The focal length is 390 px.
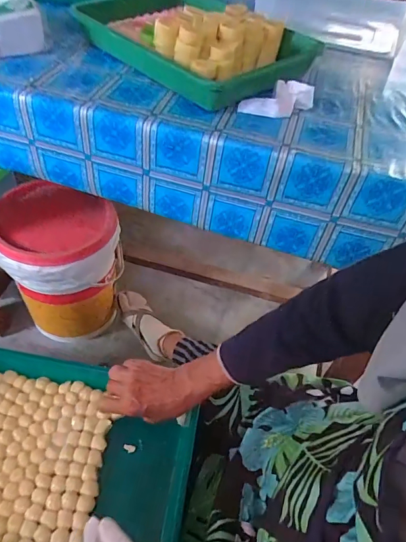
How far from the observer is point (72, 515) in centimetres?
44.4

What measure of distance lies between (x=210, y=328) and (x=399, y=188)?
79.9cm

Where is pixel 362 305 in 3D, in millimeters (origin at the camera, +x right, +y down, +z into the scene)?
(155, 36, 389)

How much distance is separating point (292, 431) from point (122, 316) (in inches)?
29.31

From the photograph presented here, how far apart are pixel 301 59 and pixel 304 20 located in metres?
0.328

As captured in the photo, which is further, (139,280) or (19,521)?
(139,280)

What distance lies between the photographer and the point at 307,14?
35.70 inches

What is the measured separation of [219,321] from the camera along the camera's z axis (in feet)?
4.130

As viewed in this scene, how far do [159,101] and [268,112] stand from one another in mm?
159

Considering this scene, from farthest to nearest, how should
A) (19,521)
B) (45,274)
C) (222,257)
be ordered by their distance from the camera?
(222,257) → (45,274) → (19,521)

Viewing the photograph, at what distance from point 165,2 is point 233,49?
0.258 meters

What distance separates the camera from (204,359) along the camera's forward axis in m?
0.489

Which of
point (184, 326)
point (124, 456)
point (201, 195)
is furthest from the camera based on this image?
point (184, 326)

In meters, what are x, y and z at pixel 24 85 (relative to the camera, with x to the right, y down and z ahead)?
(-0.257, -0.260, 0.585)

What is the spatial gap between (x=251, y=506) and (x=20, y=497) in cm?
29.3

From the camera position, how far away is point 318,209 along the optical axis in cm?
57.5

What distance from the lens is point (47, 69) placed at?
63.3cm

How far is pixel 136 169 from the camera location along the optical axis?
604 millimetres

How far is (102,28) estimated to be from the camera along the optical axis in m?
0.639

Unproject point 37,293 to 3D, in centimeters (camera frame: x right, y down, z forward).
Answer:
(-42.1, 5.9, 96.5)

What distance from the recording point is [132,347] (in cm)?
117.6

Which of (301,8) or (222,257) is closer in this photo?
(301,8)

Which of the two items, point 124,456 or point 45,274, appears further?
point 45,274
